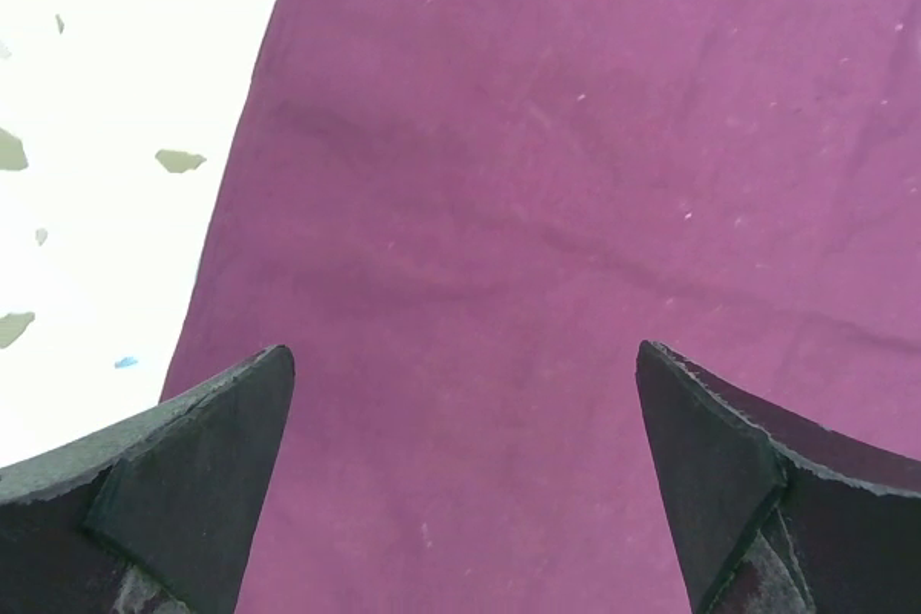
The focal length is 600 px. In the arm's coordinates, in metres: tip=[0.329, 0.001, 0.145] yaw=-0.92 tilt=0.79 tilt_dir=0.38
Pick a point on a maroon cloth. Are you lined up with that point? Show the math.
Maroon cloth: at (566, 120)
Spot straight below the gripper: (401, 281)
Gap right in the picture: about 0.078 m
Gap up in the picture: about 0.075 m
Picture right, in the arm's axes = (cos(yaw), sin(yaw)) = (cos(-0.92), sin(-0.92)) = (0.606, -0.796)
Picture up, in the arm's axes = (-sin(yaw), cos(yaw)) = (0.796, 0.606)
Move = gap right * picture right + gap up * picture up = 0.078 * (0.606, -0.796) + 0.075 * (0.796, 0.606) = (0.107, -0.017) m
Target = tip + move = (0.329, 0.001) + (0.107, -0.017) = (0.436, -0.016) m
Length of the move = sqrt(0.107^2 + (-0.017)^2) = 0.108 m
Lined up (within 0.02 m)? 0.108 >= 0.02, so no
